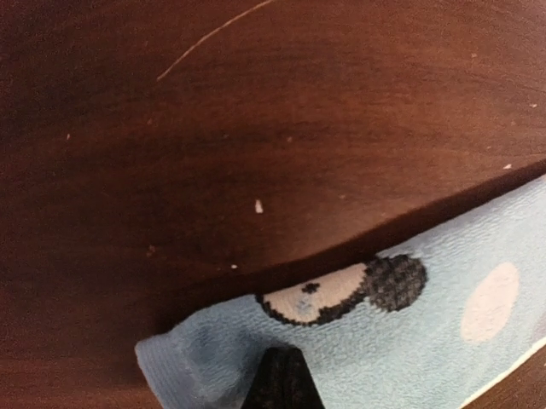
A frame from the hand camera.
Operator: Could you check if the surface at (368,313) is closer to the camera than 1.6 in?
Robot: no
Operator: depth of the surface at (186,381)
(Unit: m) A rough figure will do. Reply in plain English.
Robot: From the viewpoint of this photo, the surface at (186,381) is 0.09 m away.
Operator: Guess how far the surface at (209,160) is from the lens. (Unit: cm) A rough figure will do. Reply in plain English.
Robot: Measured from the camera, the surface at (209,160) is 9 cm away.
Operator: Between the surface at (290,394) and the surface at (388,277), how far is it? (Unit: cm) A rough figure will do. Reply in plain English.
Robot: The real-world distance between the surface at (388,277) and the surface at (290,394) is approximately 5 cm.
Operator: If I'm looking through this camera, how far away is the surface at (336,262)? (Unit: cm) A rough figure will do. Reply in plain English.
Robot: From the viewpoint of this photo, the surface at (336,262) is 10 cm away.
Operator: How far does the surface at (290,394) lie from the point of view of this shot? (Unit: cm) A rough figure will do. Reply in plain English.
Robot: The surface at (290,394) has a depth from the camera of 7 cm.
